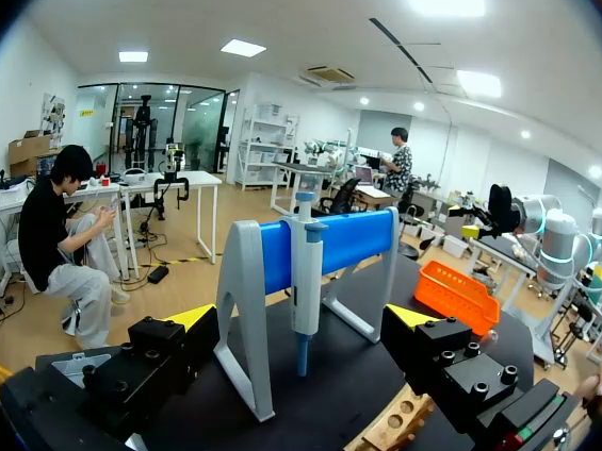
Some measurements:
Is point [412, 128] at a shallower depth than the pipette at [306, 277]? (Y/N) N.
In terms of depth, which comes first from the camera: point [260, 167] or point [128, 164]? Point [128, 164].
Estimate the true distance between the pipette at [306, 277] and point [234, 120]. 4.95 m.
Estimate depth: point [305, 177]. 5.44 m.
